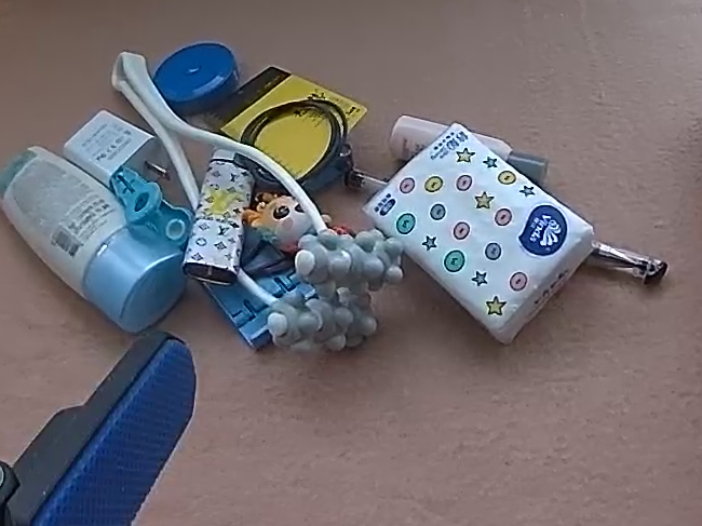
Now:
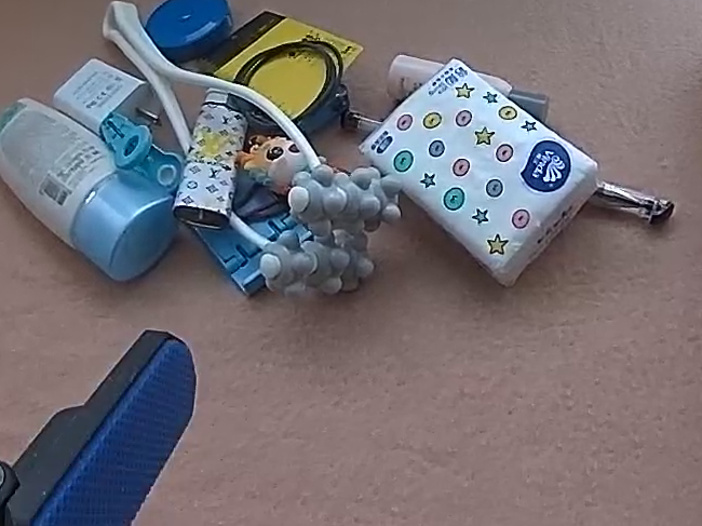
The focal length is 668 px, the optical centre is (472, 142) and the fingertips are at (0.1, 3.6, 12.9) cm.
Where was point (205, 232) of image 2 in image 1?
[214, 287]
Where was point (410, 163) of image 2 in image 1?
[413, 226]
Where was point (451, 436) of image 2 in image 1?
[451, 487]
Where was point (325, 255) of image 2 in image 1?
[330, 314]
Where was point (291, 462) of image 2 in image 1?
[297, 510]
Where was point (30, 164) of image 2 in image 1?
[41, 215]
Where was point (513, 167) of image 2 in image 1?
[511, 231]
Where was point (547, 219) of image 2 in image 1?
[543, 281]
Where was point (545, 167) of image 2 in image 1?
[543, 232]
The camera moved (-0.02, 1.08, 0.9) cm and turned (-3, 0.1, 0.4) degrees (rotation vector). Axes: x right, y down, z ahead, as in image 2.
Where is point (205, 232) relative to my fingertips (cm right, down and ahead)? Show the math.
Same point in image 1: (214, 287)
Lens distortion: too large to triangulate
Depth ≈ 24.6 cm
Right of the camera ≈ -10.5 cm
Down from the camera ≈ 3.5 cm
Offset = (right, down, depth) - fingertips = (-10.5, 3.5, 24.6) - (0.1, 3.6, 12.9) = (-10.6, -0.1, 11.7) cm
Between the fingers? no
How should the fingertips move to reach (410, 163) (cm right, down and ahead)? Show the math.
Same point in image 1: (413, 226)
Lens distortion: small
Corrected for the turn = (413, 226) rotated by (3, -0.1, -0.4) degrees = (413, 191)
Shift in y = 191 - 163 = 28 px
Pixels from centre = 191 - 142 = 49 px
Depth = (focal length × move down - pixels from centre × move ahead) / shift = (668 × 1.08 - 49 × 0.9) / 28 = (721.44 - 44.1) / 28 = 677.34 / 28 = 24.2 cm
Right of the camera = (x - centre x) × depth / focal length = (410 - 472) × 24.2 / 668 = -2.2 cm
Down from the camera = (y - centre y) × depth / focal length = (163 - 142) × 24.2 / 668 = 0.8 cm
Offset = (right, down, depth) - fingertips = (-2.2, 0.8, 24.2) - (0.1, 3.6, 12.9) = (-2.3, -2.8, 11.3) cm
Between the fingers? no
